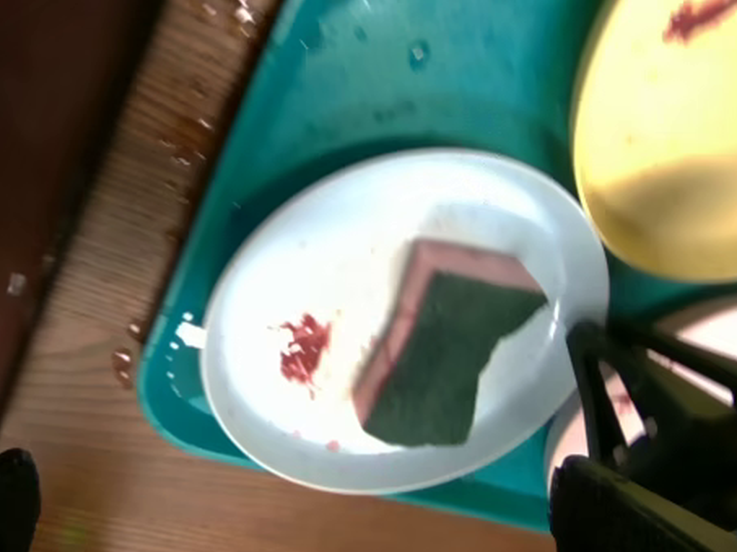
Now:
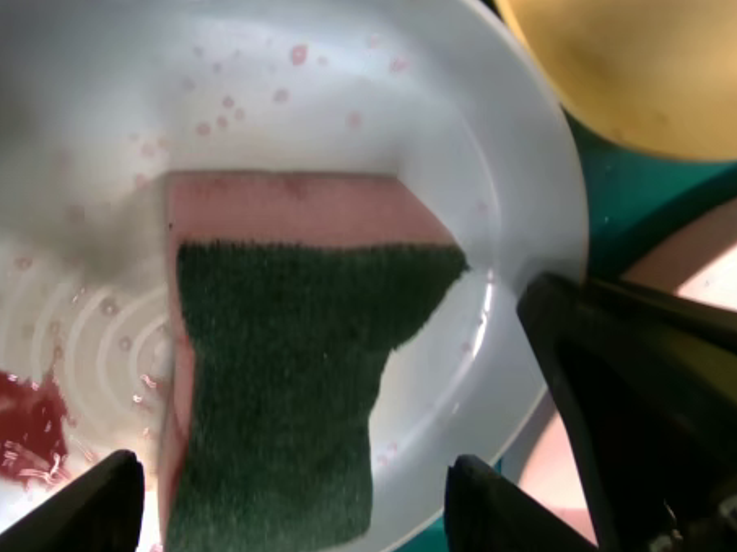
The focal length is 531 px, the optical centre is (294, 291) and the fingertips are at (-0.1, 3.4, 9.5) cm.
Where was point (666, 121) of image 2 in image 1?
[659, 257]
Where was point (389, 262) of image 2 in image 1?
[516, 295]
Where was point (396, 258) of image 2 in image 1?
[519, 293]
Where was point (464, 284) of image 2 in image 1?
[540, 318]
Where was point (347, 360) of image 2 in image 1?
[484, 336]
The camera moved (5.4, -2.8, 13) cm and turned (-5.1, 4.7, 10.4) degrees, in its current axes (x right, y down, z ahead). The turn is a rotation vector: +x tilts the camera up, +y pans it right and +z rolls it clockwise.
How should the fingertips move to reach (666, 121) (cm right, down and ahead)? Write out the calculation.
Match in image 1: (659, 257)
Lens distortion: too large to triangulate
Depth by eye ≈ 12.4 cm
Right of the camera = (x - centre x) · depth / focal length = (666 - 294) · 12.4 / 531 = 8.7 cm
Down from the camera = (y - centre y) · depth / focal length = (121 - 291) · 12.4 / 531 = -4.0 cm
Offset = (right, down, depth) - fingertips = (8.7, -4.0, 12.4) - (-0.1, 3.4, 9.5) = (8.8, -7.4, 2.9) cm
Between the fingers? no
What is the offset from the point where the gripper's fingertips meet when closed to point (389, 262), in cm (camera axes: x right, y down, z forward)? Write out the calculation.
Match in image 1: (516, 295)
Lens distortion: too large to triangulate
Depth by eye ≈ 9.5 cm
Right of the camera = (x - centre x) · depth / focal length = (389 - 294) · 9.5 / 531 = 1.7 cm
Down from the camera = (y - centre y) · depth / focal length = (262 - 291) · 9.5 / 531 = -0.5 cm
Offset = (right, down, depth) - fingertips = (1.7, -0.5, 9.5) - (-0.1, 3.4, 9.5) = (1.8, -3.9, 0.0) cm
Between the fingers? no
